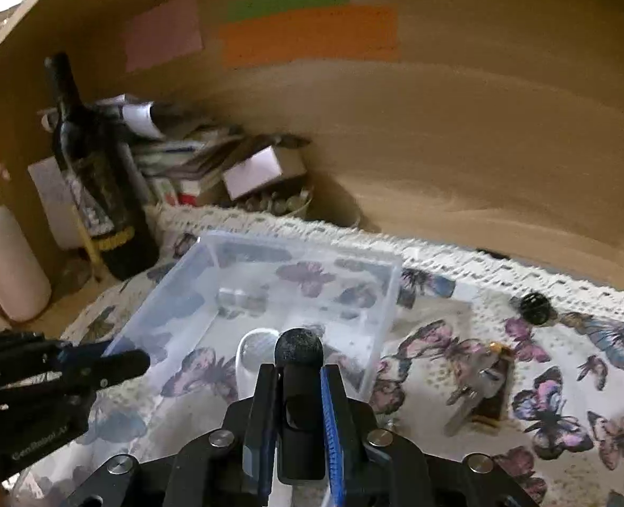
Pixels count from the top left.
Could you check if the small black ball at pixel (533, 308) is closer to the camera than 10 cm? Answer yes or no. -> no
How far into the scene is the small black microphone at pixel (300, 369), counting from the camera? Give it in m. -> It's 0.120 m away.
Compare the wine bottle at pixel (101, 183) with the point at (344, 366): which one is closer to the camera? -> Looks like the point at (344, 366).
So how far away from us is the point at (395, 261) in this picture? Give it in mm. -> The point at (395, 261) sits about 224 mm away.
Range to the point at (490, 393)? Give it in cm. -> That's 19.1 cm.
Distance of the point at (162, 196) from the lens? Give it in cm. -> It's 35.8 cm away.
